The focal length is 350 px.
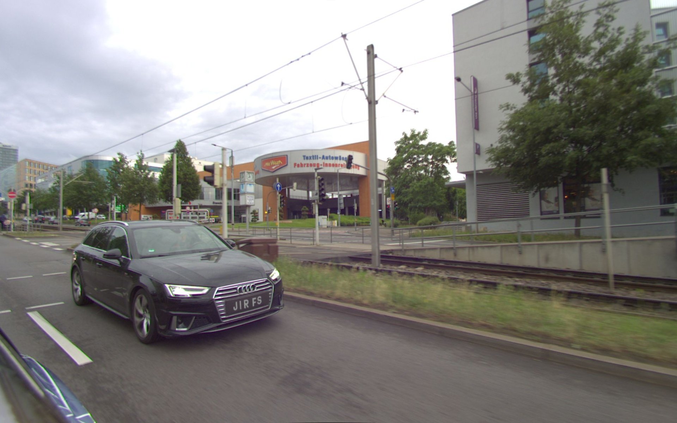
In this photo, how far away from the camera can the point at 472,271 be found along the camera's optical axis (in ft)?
34.9

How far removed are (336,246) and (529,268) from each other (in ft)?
30.5

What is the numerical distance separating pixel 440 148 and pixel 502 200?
682 inches

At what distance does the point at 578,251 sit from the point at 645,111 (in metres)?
12.1

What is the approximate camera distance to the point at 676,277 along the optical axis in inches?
378

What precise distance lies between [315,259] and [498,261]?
6723mm

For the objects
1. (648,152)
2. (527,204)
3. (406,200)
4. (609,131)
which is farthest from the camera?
(406,200)

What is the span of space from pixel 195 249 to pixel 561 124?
2142 cm

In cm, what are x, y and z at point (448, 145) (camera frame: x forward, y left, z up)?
(5179, -1699, 932)

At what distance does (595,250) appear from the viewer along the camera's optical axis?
10923 mm

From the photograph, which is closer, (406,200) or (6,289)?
(6,289)

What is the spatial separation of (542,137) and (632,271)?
42.7 feet

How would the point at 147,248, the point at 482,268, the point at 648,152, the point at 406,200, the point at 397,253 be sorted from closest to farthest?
1. the point at 147,248
2. the point at 482,268
3. the point at 397,253
4. the point at 648,152
5. the point at 406,200

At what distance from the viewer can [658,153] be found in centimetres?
2160

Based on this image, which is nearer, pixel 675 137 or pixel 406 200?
pixel 675 137

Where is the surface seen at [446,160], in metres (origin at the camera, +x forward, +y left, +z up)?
(51.99, -16.74, 7.19)

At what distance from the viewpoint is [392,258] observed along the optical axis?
46.7 ft

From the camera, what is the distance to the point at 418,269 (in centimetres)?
1148

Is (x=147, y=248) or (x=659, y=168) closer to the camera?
(x=147, y=248)

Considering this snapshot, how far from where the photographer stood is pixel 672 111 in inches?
706

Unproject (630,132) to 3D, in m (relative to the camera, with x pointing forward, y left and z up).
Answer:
(22.19, -18.75, 4.79)

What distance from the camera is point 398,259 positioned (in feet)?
46.0

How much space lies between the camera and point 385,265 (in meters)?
12.3
